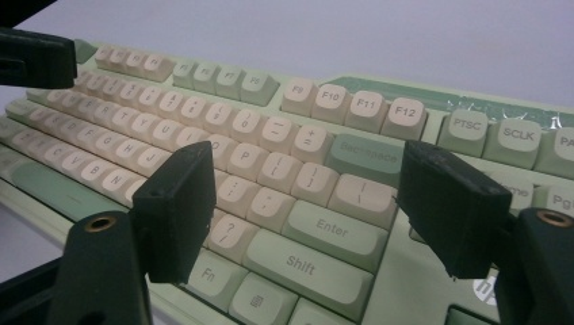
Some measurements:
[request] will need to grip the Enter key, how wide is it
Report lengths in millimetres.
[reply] 16 mm
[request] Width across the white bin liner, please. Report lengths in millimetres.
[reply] There isn't a white bin liner in this view.
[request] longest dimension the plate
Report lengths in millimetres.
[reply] I'd need a view that shows the plate, and this one doesn't.
